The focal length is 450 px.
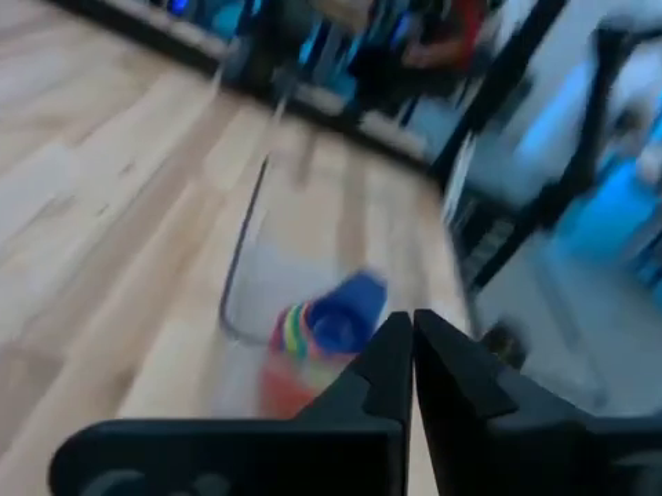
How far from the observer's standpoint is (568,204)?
84.4cm

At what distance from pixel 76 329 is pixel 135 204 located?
158mm

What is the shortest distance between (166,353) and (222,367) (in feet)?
0.141

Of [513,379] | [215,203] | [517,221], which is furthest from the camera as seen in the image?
[517,221]

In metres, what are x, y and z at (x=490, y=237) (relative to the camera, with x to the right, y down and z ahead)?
(0.322, -0.021, 0.877)

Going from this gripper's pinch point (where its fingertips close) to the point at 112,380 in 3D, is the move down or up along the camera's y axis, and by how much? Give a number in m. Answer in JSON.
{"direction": "down", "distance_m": 0.070}

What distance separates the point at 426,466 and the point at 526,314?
2.157 meters

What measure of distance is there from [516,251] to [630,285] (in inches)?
123.21

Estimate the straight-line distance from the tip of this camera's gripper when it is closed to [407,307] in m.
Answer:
0.409

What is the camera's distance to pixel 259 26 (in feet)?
2.237

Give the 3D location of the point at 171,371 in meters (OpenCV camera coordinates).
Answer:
(-0.116, 0.090, 0.336)

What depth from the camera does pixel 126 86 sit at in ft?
2.018

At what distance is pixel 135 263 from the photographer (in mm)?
398

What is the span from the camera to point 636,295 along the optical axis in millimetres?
3197

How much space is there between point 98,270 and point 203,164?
0.217m

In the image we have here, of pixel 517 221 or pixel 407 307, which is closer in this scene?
pixel 407 307

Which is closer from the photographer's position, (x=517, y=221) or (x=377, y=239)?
(x=377, y=239)

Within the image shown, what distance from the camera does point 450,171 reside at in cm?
80.4

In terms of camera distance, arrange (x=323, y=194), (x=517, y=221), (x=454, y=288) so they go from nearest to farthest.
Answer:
(x=454, y=288) < (x=323, y=194) < (x=517, y=221)

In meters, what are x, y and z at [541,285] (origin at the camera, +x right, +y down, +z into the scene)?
(1.297, 0.233, 2.643)

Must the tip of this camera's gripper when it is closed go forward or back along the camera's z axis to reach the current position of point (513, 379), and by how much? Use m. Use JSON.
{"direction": "back", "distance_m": 0.041}

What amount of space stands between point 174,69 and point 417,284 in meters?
0.503

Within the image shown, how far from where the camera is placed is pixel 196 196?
0.502 metres

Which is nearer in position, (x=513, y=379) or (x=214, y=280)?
(x=513, y=379)

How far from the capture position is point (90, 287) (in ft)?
1.189

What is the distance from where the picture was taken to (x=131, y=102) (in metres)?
0.589

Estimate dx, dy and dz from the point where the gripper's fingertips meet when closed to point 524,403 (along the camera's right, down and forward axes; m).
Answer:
(0.007, 0.001, -0.049)
